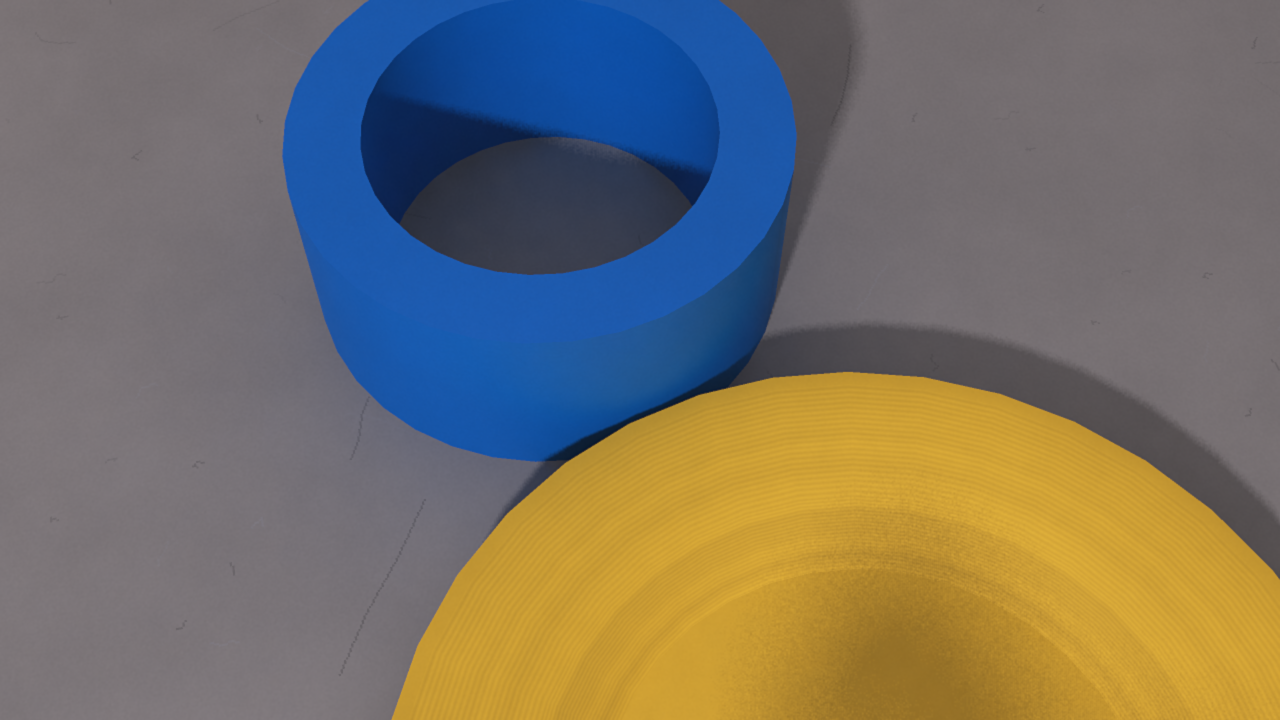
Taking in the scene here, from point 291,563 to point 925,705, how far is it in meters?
0.13

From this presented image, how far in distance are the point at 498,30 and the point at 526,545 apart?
0.396 feet

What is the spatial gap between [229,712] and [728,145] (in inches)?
6.07

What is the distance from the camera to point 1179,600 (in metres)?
0.32

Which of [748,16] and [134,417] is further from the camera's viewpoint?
[748,16]

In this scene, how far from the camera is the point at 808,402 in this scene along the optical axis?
1.111 ft

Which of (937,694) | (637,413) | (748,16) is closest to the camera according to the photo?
(937,694)

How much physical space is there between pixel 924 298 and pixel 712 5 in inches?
3.30

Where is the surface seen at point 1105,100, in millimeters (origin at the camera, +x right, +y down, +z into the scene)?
(119, -66, 405)

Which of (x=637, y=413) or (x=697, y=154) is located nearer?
(x=637, y=413)

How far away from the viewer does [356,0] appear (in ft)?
1.38

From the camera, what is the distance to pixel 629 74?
1.214 ft

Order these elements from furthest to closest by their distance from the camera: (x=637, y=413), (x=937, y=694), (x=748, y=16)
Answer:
1. (x=748, y=16)
2. (x=637, y=413)
3. (x=937, y=694)

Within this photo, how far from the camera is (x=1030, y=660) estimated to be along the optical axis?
320 millimetres

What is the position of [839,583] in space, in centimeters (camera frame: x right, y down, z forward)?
(4.1, 4.6, 32.9)

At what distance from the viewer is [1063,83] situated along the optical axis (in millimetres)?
408

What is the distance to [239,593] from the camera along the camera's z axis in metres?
0.33

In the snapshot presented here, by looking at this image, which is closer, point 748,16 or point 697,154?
point 697,154

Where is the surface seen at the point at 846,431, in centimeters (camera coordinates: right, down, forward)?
(4.4, 1.5, 33.7)

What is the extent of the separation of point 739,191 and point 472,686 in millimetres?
113

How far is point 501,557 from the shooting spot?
0.32 metres

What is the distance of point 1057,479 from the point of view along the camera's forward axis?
1.087 ft

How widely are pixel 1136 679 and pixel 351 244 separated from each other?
179 millimetres
